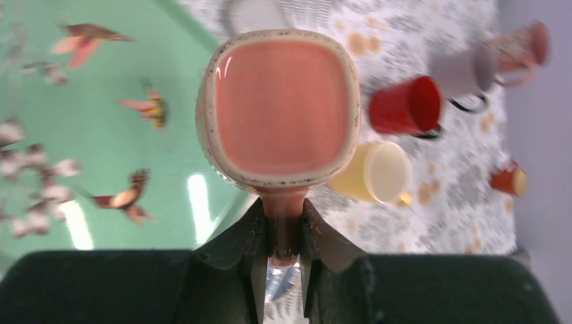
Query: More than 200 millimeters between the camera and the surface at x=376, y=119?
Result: Yep
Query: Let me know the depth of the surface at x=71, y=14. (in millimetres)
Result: 283 millimeters
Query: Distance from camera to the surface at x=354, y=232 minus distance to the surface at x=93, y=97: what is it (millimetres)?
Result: 186 millimeters
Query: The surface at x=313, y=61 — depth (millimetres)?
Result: 84 millimeters
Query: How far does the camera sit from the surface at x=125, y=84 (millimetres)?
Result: 307 millimeters
